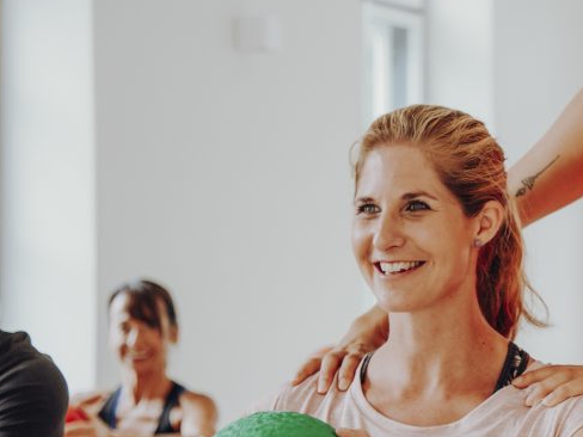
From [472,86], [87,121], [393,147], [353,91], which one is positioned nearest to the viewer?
[393,147]

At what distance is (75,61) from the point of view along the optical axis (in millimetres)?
4097

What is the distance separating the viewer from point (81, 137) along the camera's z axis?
4.09 meters

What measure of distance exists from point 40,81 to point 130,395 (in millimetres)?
1071

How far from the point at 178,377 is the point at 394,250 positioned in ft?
9.60

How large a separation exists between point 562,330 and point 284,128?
2915 millimetres

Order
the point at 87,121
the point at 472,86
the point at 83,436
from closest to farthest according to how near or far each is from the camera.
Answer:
1. the point at 83,436
2. the point at 87,121
3. the point at 472,86

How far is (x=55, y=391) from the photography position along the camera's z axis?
2009 millimetres

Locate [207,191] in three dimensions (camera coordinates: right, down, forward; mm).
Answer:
(-299, -96, 4582)

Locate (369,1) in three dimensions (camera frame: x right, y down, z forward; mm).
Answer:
(376, -1043, 6116)

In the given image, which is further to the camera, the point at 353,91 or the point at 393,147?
the point at 353,91

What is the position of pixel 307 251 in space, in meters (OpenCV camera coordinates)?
(0.07, 0.13, 5.15)

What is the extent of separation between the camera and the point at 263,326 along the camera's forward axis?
4.90 metres

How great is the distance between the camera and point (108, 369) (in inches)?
160

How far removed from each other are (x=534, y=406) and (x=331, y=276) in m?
3.76

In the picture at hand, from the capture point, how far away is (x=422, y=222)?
1.64 m

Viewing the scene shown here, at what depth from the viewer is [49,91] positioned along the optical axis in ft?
13.7

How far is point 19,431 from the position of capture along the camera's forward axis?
6.26ft

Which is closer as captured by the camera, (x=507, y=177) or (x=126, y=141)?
(x=507, y=177)

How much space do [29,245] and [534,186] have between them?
8.37ft

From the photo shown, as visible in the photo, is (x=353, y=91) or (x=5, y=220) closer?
(x=5, y=220)

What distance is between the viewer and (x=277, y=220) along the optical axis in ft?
16.3

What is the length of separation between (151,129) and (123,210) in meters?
0.31
